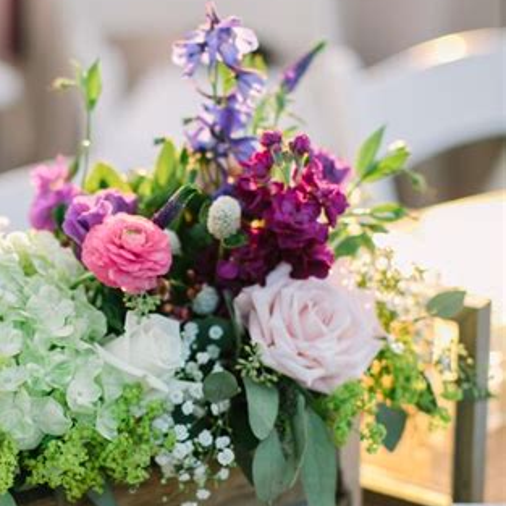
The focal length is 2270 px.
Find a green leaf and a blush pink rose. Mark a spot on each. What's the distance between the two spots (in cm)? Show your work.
Green leaf: pixel (320, 474), depth ≈ 127.6 cm
Blush pink rose: pixel (311, 328), depth ≈ 125.3 cm
Offset across the image ≈ 8.2 cm
Depth offset = 127.6 - 125.3 = 2.3 cm
Straight-line distance = √(offset across the image² + depth offset²) = √(8.2² + 2.3²) = 8.5 cm
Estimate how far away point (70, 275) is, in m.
1.289
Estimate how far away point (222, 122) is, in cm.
133.8
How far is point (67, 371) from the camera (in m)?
1.237
